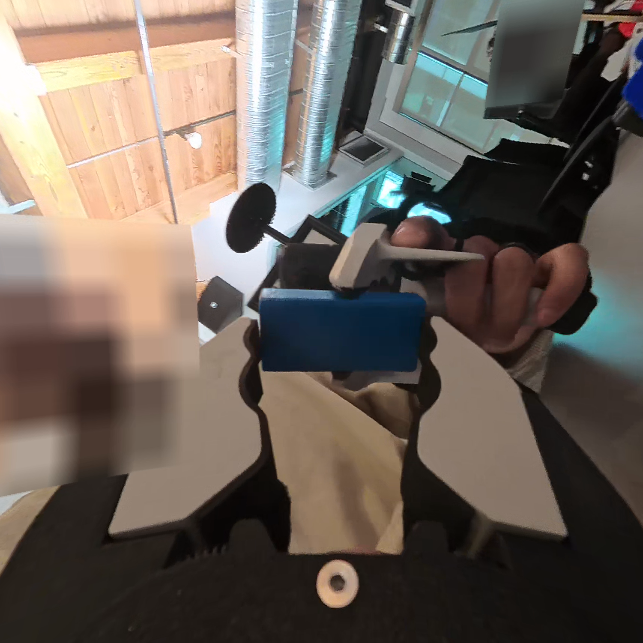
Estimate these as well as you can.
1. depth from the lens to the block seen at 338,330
About 0.4 ft.
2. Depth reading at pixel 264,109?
About 9.8 ft.
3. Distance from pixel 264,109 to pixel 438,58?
About 9.6 ft.
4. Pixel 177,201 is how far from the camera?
About 11.3 ft.
